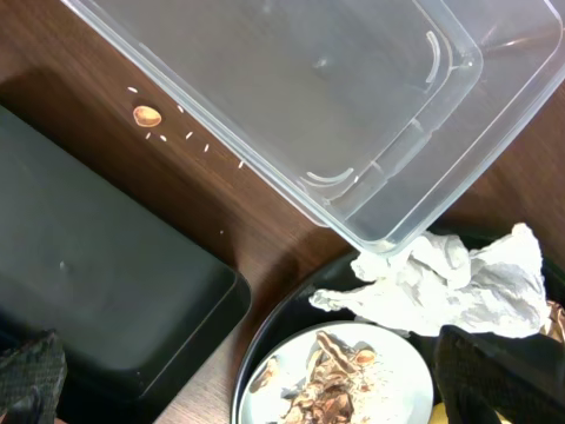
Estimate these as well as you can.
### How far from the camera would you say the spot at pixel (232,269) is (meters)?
approx. 0.33 m

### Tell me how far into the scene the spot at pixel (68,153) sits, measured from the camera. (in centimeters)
approx. 28 cm

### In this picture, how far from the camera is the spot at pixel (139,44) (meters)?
approx. 0.27 m

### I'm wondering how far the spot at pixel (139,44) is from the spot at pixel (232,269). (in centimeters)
approx. 19 cm

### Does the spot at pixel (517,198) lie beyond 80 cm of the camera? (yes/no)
no

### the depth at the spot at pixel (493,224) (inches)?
approx. 14 in

